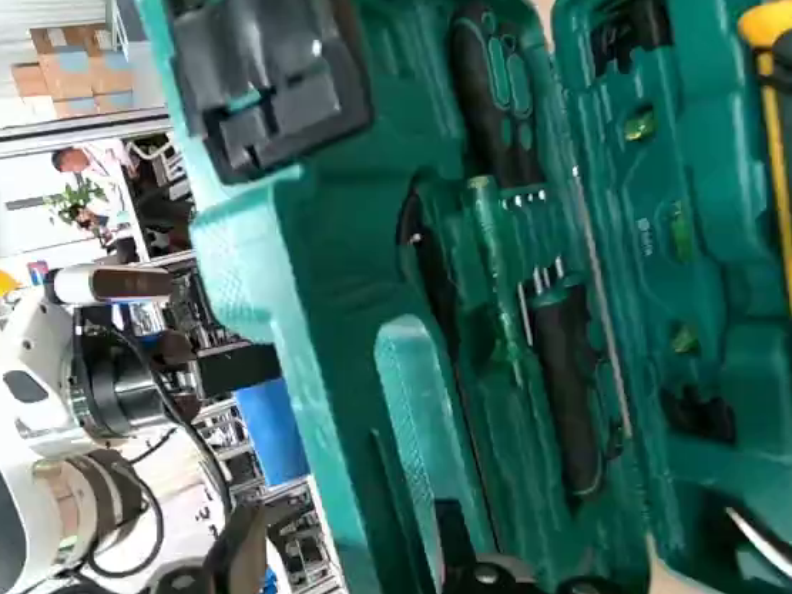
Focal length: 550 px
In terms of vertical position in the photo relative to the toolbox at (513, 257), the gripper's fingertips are further down.
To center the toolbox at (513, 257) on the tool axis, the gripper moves 2.2 inches to the right and 2.9 inches up.
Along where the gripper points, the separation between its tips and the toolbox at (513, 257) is 2.0 inches.
